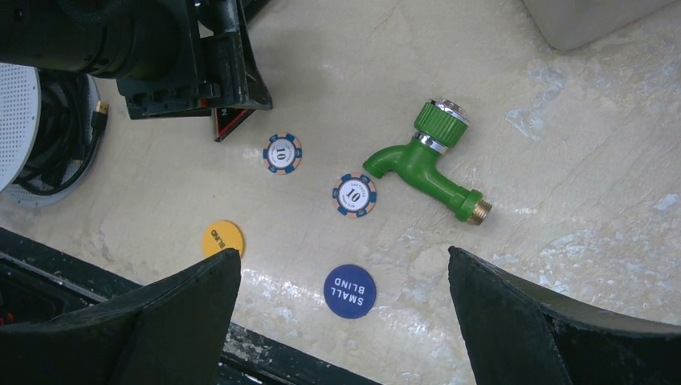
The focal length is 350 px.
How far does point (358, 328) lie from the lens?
0.31 metres

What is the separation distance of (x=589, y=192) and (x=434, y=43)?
174 mm

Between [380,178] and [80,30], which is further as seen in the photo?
[380,178]

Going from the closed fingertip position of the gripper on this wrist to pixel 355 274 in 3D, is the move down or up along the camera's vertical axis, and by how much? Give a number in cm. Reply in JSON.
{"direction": "down", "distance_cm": 4.2}

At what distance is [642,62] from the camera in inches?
10.21

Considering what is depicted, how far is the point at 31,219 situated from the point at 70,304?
0.403 feet

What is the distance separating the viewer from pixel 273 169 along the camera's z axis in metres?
0.34

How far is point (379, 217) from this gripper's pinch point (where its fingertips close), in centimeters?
16.3

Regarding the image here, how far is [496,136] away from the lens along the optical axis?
0.28m

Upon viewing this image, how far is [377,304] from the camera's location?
0.30 m

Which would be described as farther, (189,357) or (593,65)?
(593,65)

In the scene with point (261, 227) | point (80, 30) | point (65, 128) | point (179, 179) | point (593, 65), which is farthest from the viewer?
point (65, 128)

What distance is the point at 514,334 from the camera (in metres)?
0.09

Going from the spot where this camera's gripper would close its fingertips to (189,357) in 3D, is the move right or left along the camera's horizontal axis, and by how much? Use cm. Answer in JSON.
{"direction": "left", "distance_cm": 4.3}

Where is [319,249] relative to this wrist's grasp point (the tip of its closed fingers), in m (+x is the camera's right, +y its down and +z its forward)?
(-0.024, 0.022, 0.174)

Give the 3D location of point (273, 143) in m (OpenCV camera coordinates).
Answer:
(-0.071, -0.052, 0.336)

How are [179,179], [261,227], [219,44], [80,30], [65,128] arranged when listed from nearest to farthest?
[80,30]
[219,44]
[261,227]
[179,179]
[65,128]

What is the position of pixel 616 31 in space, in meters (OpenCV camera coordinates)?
(0.207, -0.127, 0.265)

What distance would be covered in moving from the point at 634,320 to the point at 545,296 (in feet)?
0.07

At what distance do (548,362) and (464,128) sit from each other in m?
0.22

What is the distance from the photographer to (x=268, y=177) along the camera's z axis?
339 millimetres

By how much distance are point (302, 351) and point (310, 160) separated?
0.586ft

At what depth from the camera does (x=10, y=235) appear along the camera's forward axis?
43.5 centimetres

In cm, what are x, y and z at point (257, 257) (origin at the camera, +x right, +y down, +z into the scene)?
(-8.7, 5.8, 33.9)

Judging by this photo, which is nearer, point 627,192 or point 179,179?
point 627,192

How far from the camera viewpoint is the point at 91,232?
1.303 feet

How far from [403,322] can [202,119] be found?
11.09 inches
